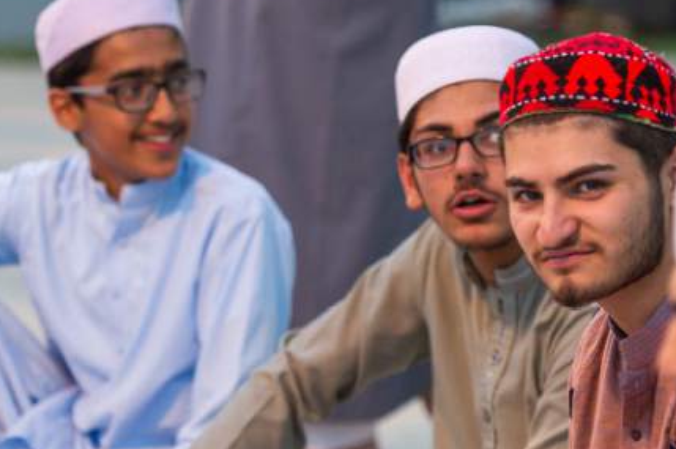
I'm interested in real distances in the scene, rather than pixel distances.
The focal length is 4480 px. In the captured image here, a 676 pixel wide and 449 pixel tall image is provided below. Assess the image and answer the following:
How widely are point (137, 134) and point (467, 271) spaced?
1069 mm

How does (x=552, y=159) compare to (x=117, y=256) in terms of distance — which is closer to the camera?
(x=552, y=159)

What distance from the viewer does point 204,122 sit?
1080 centimetres

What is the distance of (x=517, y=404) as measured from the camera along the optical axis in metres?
7.69

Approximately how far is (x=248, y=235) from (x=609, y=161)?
2.53 metres

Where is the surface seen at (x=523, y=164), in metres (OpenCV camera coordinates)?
(0.26, -0.08, 6.28)

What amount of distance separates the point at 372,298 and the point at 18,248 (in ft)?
4.17

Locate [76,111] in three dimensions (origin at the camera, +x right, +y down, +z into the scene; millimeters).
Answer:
(-521, -226, 8925)

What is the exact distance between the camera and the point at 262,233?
868 centimetres

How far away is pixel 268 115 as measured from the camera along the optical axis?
10.7 metres

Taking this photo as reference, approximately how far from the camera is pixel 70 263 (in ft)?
29.7

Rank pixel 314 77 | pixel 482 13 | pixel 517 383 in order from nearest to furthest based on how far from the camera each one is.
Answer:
pixel 517 383, pixel 314 77, pixel 482 13

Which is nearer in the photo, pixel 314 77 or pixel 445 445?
pixel 445 445

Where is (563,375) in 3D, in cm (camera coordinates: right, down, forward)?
(37, 25, 736)

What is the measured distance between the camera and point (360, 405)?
1058cm

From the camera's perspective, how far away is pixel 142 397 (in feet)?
28.9

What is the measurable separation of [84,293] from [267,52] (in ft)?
5.94

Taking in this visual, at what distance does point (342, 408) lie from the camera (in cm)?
1061

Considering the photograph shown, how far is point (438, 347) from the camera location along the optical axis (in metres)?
8.02

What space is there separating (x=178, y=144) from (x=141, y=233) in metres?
0.26

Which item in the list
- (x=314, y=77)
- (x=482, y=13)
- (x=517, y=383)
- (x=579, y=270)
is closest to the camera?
(x=579, y=270)

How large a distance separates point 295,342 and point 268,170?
8.06 ft

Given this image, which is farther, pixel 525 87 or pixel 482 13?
pixel 482 13
